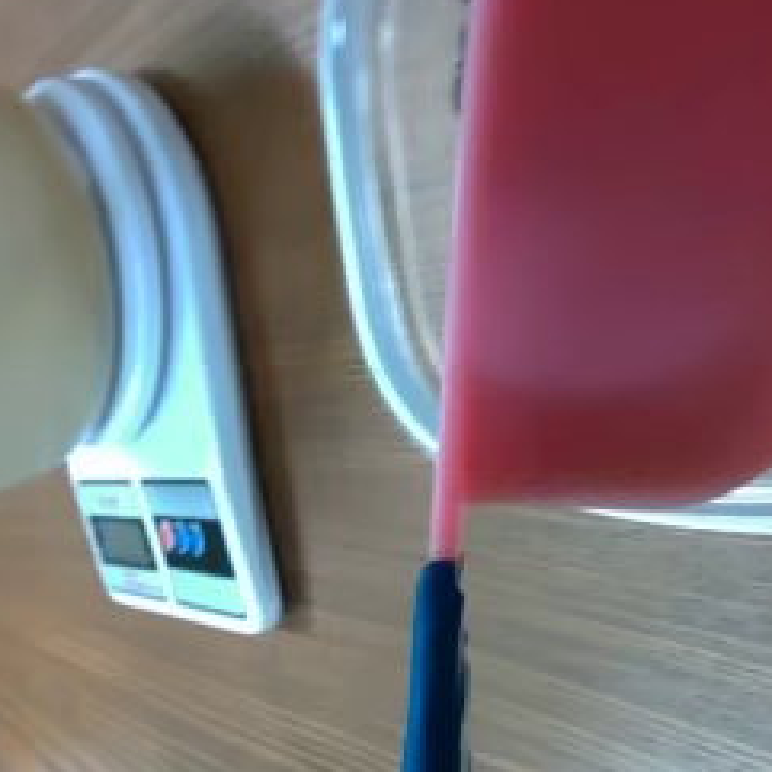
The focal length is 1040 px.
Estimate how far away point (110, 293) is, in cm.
36.3
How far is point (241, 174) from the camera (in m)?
0.36
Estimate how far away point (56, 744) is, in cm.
69.4
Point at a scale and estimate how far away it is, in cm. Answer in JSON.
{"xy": [164, 482], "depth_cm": 41.0}
